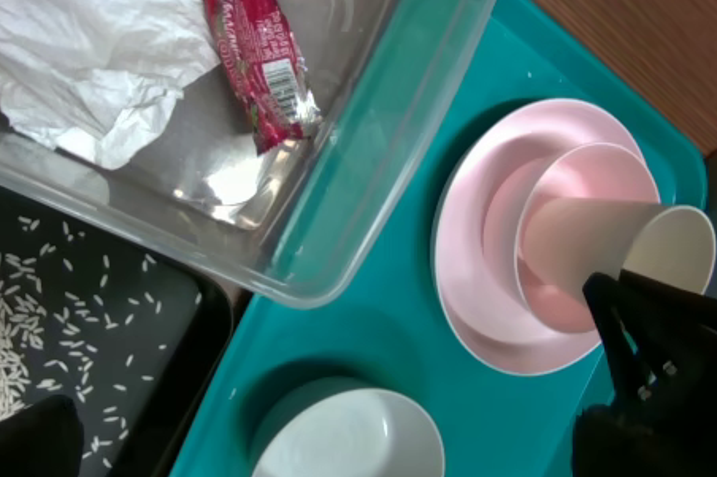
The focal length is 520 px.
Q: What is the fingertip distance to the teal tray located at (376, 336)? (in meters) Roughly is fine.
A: 0.24
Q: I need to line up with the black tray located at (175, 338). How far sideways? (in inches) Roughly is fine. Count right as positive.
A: -3
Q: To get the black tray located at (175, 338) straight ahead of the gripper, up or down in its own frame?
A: down
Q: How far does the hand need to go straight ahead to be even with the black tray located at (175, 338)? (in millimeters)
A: 158
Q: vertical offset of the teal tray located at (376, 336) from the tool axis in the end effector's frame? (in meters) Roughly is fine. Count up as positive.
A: -0.13
